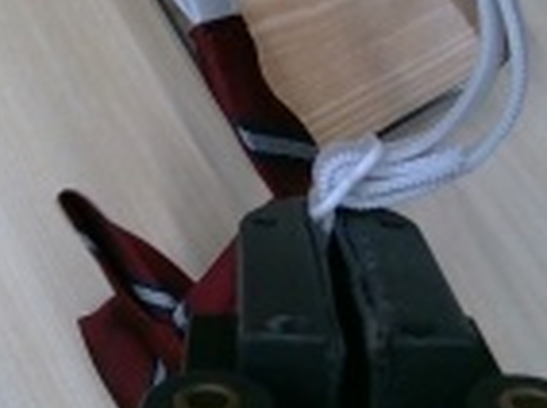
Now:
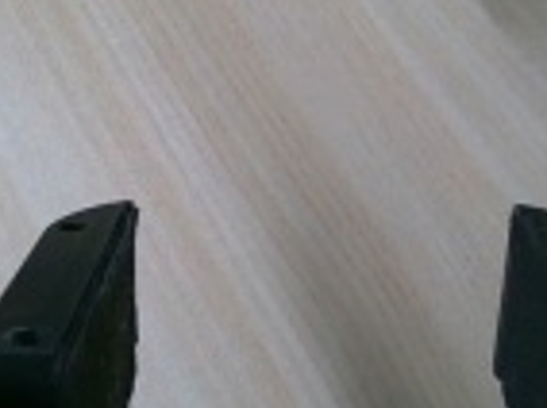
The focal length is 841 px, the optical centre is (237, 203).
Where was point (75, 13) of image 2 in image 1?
[2, 270]
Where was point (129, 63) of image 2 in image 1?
[34, 306]
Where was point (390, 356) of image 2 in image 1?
out of view
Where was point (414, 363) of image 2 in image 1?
out of view
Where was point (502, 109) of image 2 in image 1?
hidden
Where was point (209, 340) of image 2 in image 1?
out of view
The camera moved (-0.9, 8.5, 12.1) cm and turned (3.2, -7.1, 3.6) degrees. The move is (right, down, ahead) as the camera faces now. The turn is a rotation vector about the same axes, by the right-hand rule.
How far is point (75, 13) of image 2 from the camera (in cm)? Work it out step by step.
Same point in image 1: (2, 270)
Lens distortion: small
With the camera's turn undone = (2, 270) rotated by (-3.2, 7.1, -3.6) degrees = (116, 326)
Parallax in y = 326 − 13 = 313 px
Pixels from centre = 326 − 203 = 123 px
Depth = (focal length × move down − pixels from centre × move ahead) / parallax = (841 × 8.5 − 123 × 12.1) / 313 = (7148.5 − 1488.3) / 313 = 5660.2 / 313 = 18.1 cm
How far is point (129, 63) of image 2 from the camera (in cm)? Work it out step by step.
Same point in image 1: (34, 306)
Lens distortion: small
With the camera's turn undone = (34, 306) rotated by (-3.2, 7.1, -3.6) degrees = (148, 361)
Parallax in y = 361 − 63 = 298 px
Pixels from centre = 361 − 203 = 158 px
Depth = (focal length × move down − pixels from centre × move ahead) / parallax = (841 × 8.5 − 158 × 12.1) / 298 = (7148.5 − 1911.8) / 298 = 5236.7 / 298 = 17.6 cm
